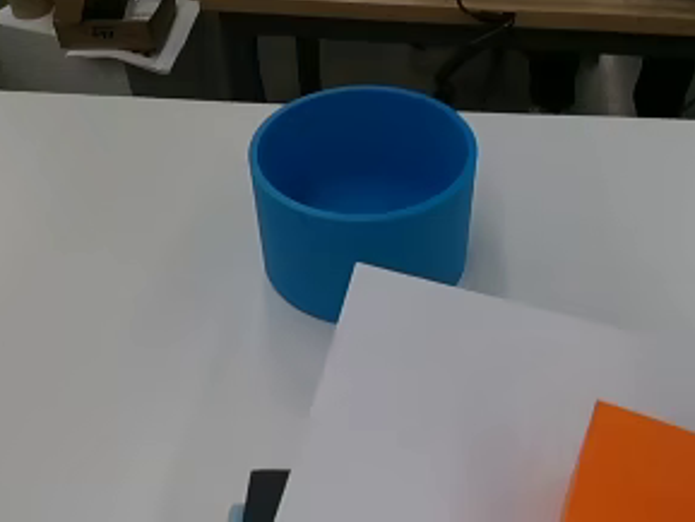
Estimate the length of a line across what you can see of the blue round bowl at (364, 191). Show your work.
Real size ≈ 15.1 cm
Edge pixels: (258, 215), (473, 185)
Size in the image = sqrt((473 - 258)^2 + (215 - 185)^2) = 217 px
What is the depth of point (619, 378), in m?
0.328
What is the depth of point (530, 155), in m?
0.686
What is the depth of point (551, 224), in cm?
61.4
